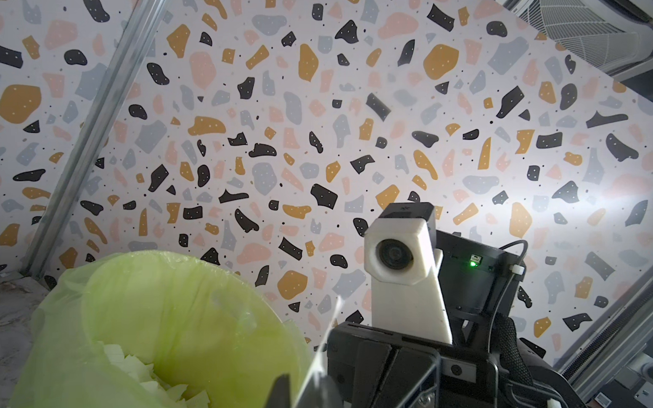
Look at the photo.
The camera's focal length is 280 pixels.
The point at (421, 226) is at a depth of 154 millimetres.
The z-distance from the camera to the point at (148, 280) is 364 millimetres.
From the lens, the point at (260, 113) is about 572 millimetres away.
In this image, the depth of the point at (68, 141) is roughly 519 millimetres.
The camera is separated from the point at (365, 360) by 157 millimetres.
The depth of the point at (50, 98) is 457 millimetres.
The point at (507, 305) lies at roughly 231 millimetres from the camera.
